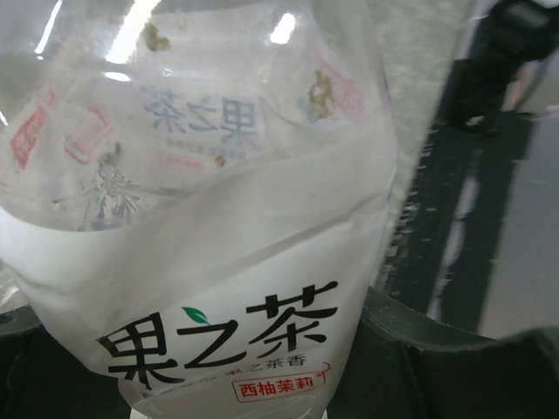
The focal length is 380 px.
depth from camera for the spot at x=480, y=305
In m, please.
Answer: 0.443 m.
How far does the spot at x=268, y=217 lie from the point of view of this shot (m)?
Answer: 0.063 m.
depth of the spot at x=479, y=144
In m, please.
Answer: 0.519 m.
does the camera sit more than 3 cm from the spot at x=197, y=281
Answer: Yes.
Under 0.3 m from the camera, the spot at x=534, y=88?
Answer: No.
